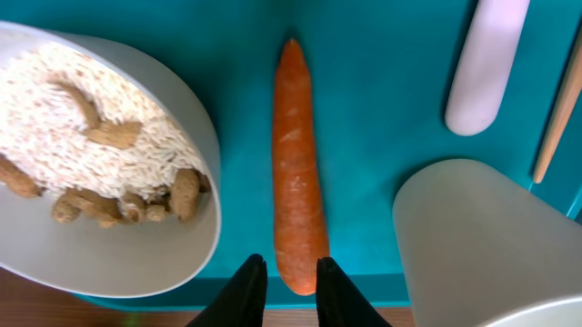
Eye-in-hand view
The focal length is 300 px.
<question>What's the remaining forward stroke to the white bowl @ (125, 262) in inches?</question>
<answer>It's 1.6 in.</answer>
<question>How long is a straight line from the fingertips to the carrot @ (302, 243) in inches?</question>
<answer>2.1 in away.</answer>
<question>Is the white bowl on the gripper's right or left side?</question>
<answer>It's left for the white bowl.</answer>
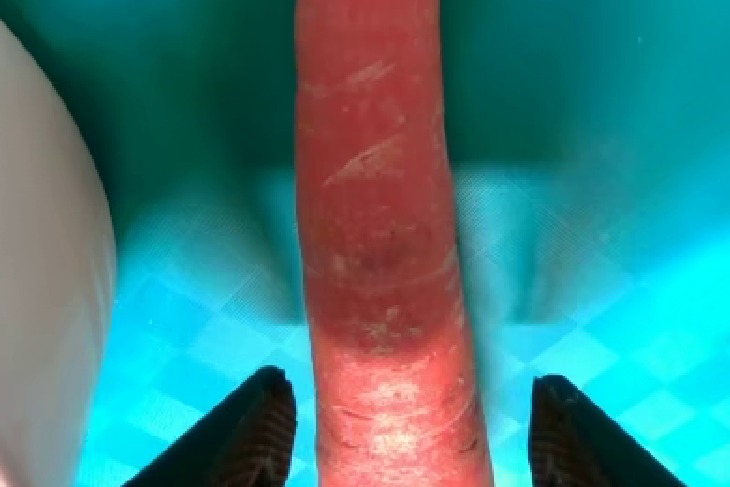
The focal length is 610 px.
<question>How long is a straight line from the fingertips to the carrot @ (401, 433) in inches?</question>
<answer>0.4 in away.</answer>
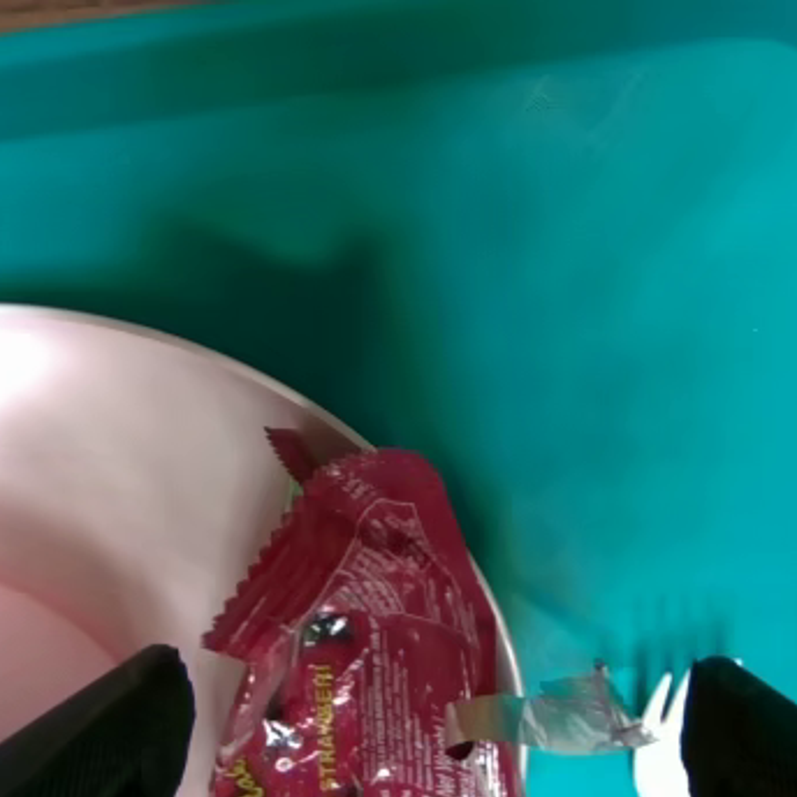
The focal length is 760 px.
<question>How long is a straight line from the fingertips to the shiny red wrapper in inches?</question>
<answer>0.9 in away.</answer>
